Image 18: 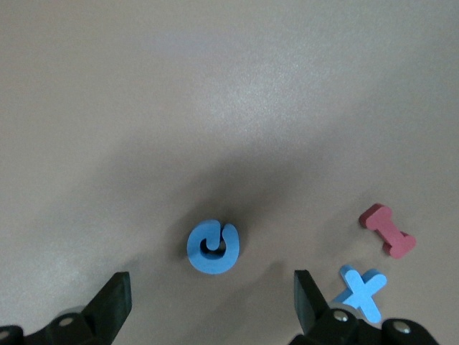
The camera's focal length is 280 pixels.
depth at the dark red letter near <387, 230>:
16.1 cm
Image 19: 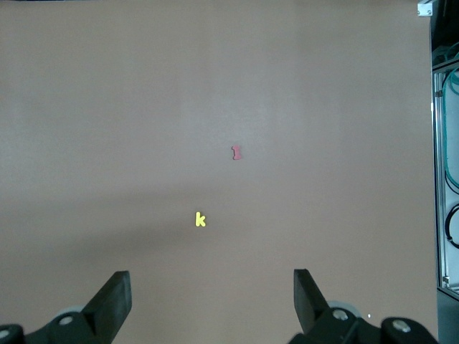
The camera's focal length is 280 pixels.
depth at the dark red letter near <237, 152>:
64.6 cm
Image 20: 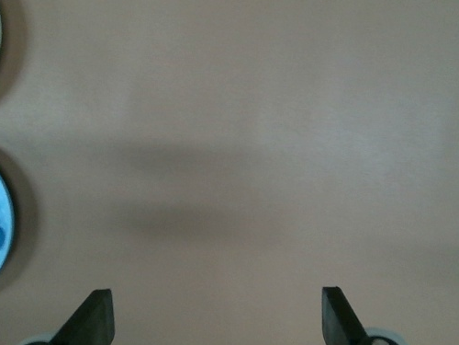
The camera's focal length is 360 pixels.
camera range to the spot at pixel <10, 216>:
39.7 cm
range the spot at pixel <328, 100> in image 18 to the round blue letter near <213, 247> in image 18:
11.0 cm
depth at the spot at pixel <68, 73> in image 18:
16.1 cm
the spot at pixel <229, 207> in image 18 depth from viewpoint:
16.8 cm
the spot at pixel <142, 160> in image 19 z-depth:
62.8 cm
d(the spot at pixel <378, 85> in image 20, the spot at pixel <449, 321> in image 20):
27.5 cm
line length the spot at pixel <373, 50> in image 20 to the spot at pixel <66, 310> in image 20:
45.7 cm
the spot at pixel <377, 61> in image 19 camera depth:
66.8 cm
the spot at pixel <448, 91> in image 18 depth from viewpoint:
16.0 cm
